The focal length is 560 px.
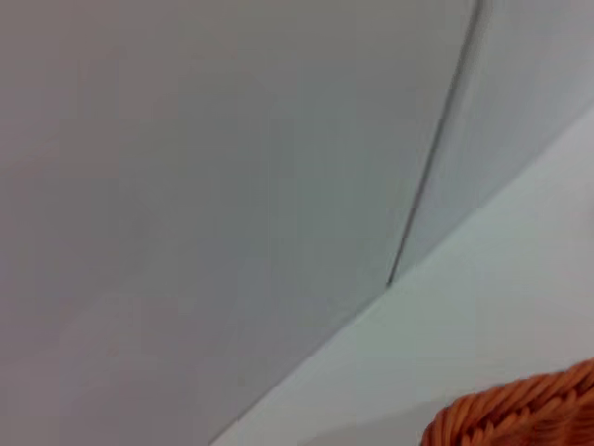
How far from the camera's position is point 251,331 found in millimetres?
261

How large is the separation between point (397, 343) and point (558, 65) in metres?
0.205

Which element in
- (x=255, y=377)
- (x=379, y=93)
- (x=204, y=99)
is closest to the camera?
(x=204, y=99)

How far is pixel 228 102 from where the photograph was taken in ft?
0.511

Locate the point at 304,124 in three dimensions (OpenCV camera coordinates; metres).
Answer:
(0.005, -0.034, 0.191)

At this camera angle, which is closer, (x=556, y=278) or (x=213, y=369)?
(x=213, y=369)

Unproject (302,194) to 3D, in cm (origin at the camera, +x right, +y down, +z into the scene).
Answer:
(0.4, -1.2, 21.7)

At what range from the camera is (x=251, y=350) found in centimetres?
27.6

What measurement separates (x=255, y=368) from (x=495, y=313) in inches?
6.36

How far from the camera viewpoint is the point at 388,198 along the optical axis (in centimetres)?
28.5

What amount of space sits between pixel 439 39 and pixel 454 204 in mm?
163

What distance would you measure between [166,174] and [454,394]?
24.2 cm

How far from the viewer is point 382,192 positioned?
0.276 meters

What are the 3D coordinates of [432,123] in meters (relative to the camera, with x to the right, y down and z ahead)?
(0.067, -0.049, 0.271)

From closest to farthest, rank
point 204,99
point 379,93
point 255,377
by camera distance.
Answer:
point 204,99 < point 379,93 < point 255,377

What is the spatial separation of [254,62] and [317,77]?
3.2 cm

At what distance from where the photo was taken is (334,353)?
343 mm

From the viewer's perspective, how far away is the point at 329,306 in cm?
31.6

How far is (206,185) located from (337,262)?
13.1cm

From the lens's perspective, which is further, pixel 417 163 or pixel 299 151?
pixel 417 163

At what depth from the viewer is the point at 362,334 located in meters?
0.351

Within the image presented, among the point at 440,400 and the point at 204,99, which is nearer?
the point at 204,99

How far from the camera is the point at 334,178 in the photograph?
0.753ft
